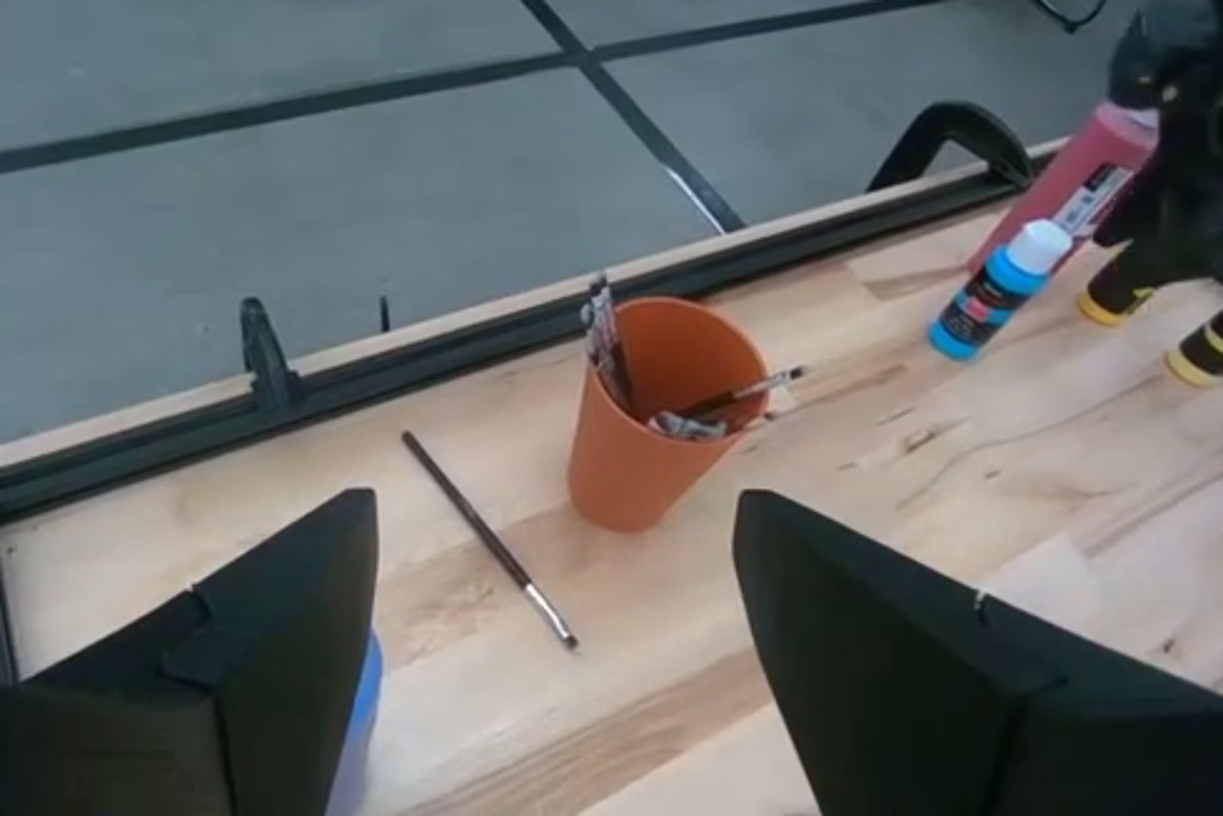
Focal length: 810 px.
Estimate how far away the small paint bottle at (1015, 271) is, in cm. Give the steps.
Physical size ≈ 10.2 cm
Edges: (939, 350), (1057, 228)
Apparent size = √((1057 - 939)² + (350 - 228)²) = 170 px
Depth = focal length · physical size / apparent size = 810 · 10.2 / 170 = 48.6 cm
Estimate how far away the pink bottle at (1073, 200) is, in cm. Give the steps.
Physical size ≈ 4.5 cm
Edges: (1043, 175), (1098, 221)
Apparent size = √((1098 - 1043)² + (221 - 175)²) = 72 px
Depth = focal length · physical size / apparent size = 810 · 4.5 / 72 = 50.6 cm
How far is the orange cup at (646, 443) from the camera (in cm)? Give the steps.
Physical size ≈ 12.0 cm
Edges: (611, 527), (703, 309)
Apparent size = √((703 - 611)² + (527 - 309)²) = 237 px
Depth = focal length · physical size / apparent size = 810 · 12.0 / 237 = 41.0 cm
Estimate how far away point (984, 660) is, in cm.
6.3
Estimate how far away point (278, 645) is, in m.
0.066
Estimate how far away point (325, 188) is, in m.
1.833
